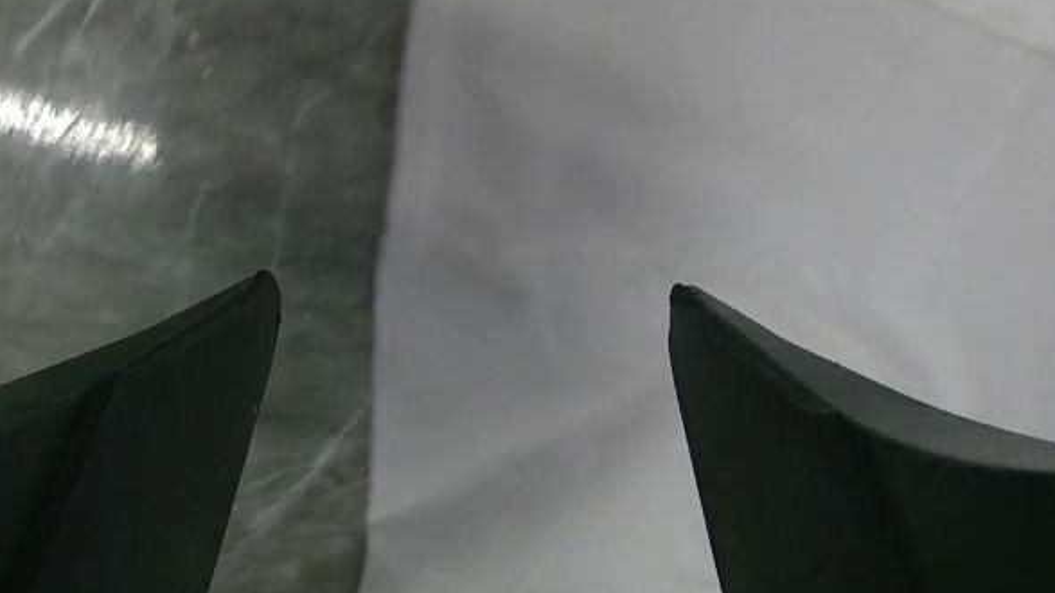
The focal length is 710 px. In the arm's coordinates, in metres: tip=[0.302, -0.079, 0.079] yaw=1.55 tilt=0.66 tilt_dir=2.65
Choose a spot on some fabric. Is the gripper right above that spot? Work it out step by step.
Fabric: pixel (700, 171)
Where the gripper would land: (407, 209)
Error right in the picture ≈ 0.098 m
Error up in the picture ≈ 0.005 m
Picture right, in the arm's axes = (cos(yaw), sin(yaw)) = (cos(1.55), sin(1.55)) = (0.021, 1.000)
Picture up, in the arm's axes = (-sin(yaw), cos(yaw)) = (-1.000, 0.021)
Move = error right × picture right + error up × picture up = 0.098 × (0.021, 1.000) + 0.005 × (-1.000, 0.021) = (-0.003, 0.098) m
Goal = tip + move = (0.302, -0.079) + (-0.003, 0.098) = (0.299, 0.019) m
Distance to move = √((-0.003)² + 0.098²) = 0.098 m
Lined up (within 0.02 m)? 0.098 ≥ 0.02, so no
